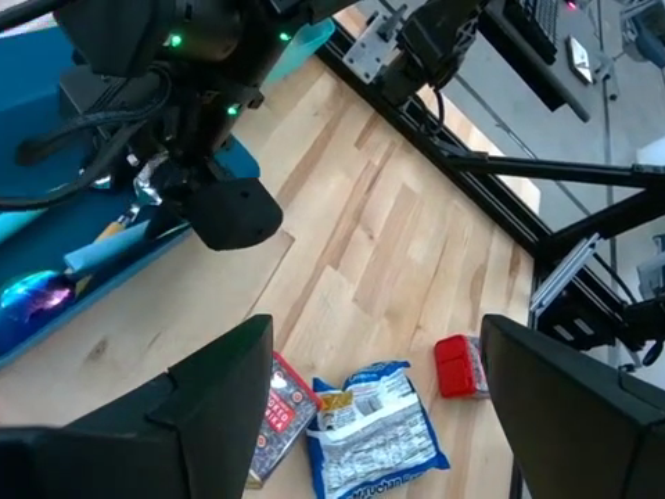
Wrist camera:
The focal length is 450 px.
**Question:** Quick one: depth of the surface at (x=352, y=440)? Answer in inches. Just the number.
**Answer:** 14.6

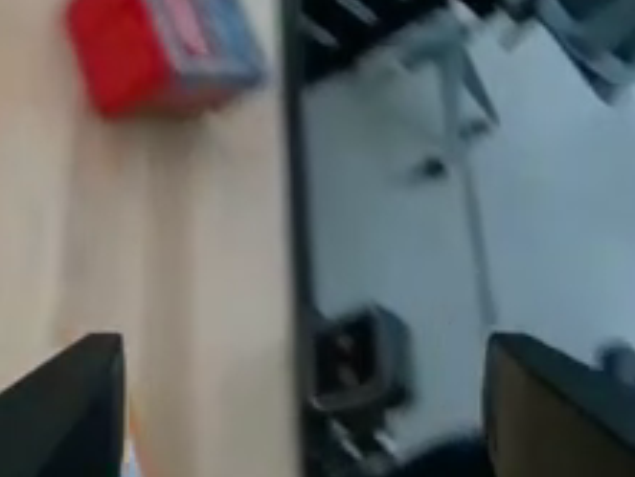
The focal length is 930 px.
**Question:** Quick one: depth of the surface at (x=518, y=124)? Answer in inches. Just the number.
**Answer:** 127.1

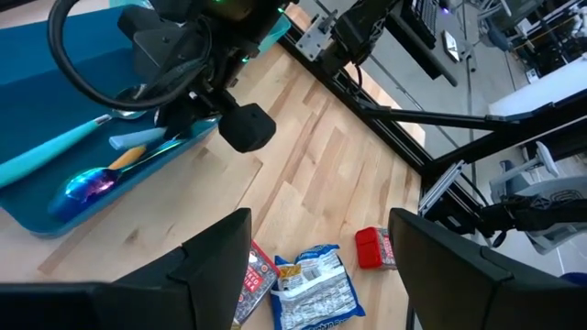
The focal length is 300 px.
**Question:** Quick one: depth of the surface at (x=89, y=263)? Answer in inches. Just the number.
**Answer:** 11.7

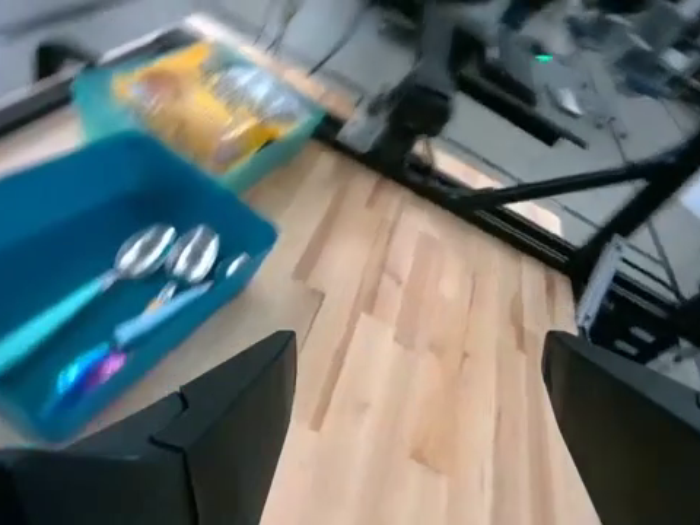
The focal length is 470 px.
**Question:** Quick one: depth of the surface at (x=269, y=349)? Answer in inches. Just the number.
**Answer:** 3.8

